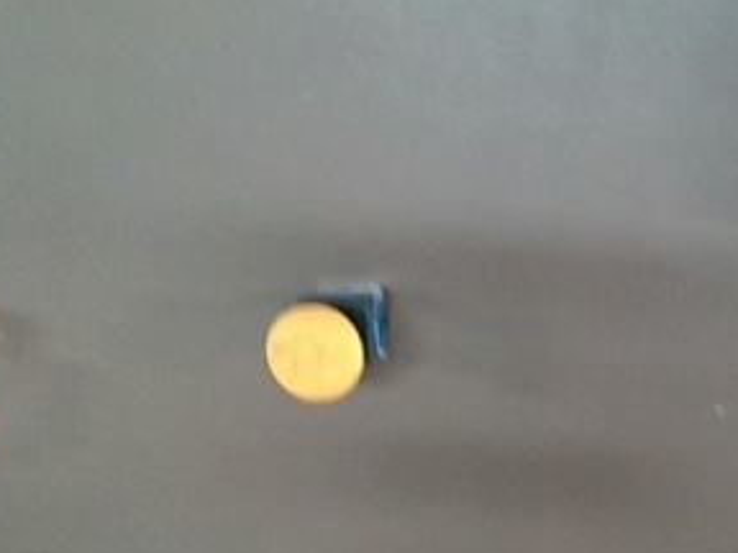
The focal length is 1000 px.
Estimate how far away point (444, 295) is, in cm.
46.5
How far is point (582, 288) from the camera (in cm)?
45.9
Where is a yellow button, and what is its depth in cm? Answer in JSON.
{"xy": [316, 352], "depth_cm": 39.5}
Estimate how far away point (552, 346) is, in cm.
46.8
